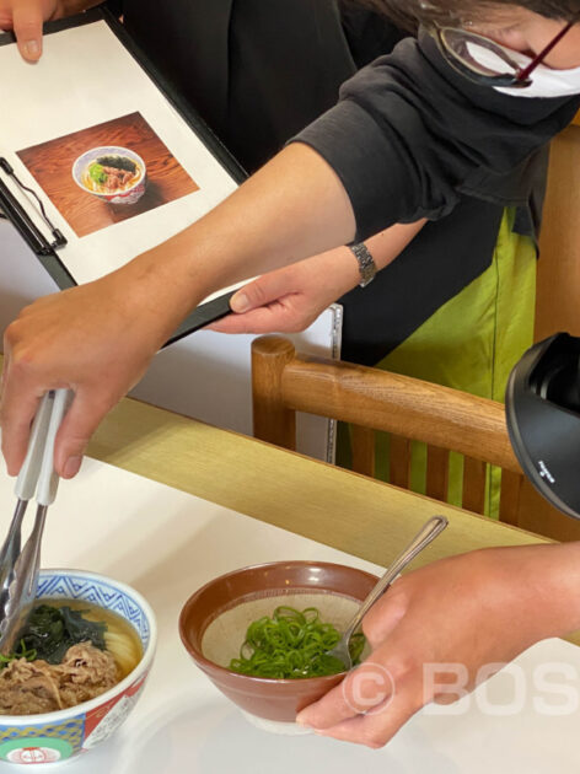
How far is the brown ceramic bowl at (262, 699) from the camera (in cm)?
81.6
